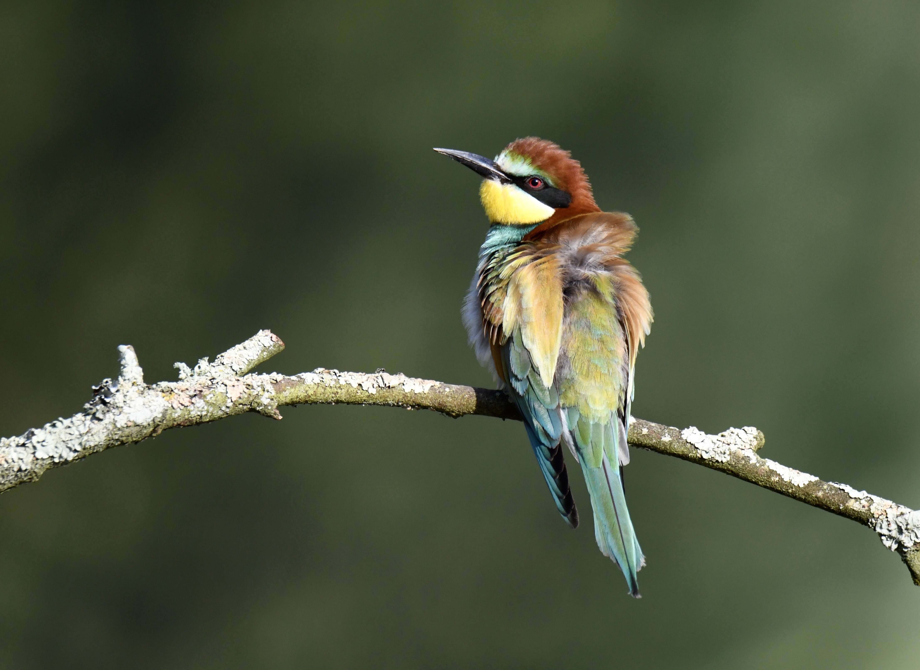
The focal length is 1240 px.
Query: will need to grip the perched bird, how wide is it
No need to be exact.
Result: 79 millimetres
